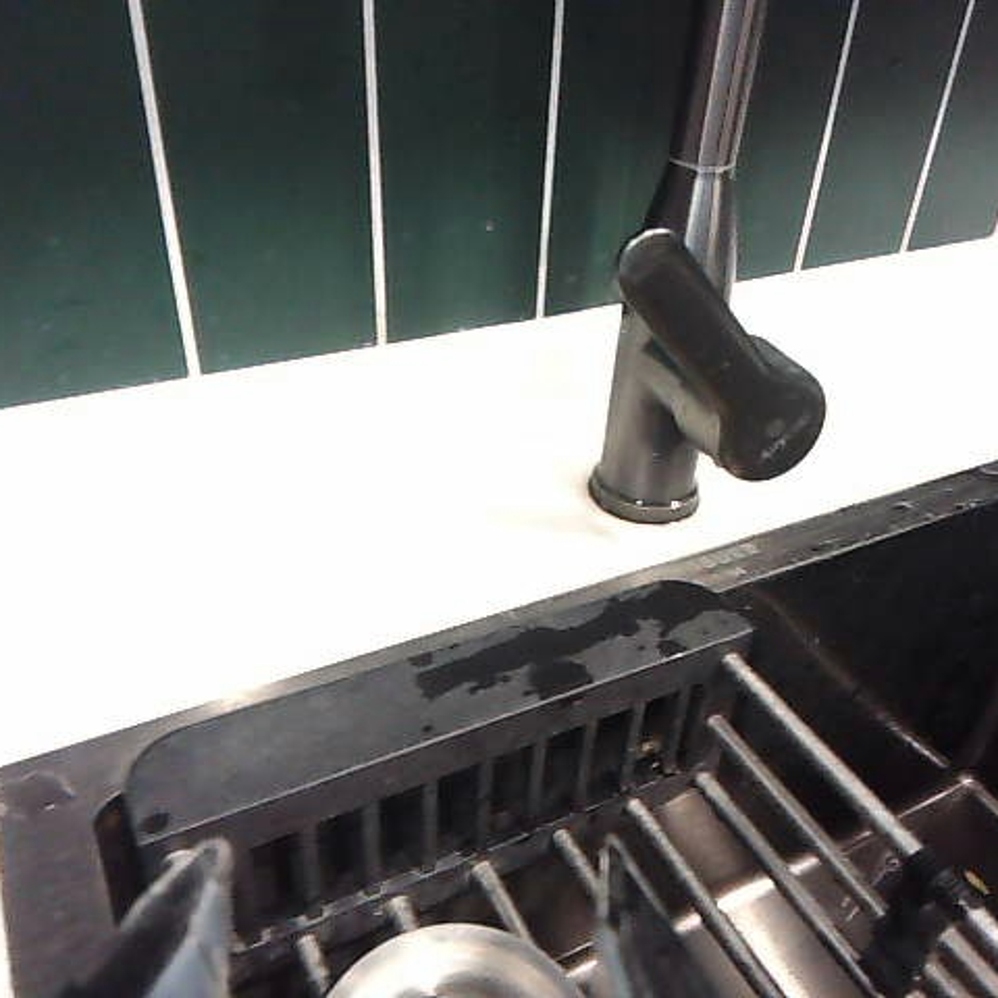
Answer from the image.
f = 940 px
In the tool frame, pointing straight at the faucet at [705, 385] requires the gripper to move down.
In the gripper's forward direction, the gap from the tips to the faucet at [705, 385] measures 22.1 centimetres.
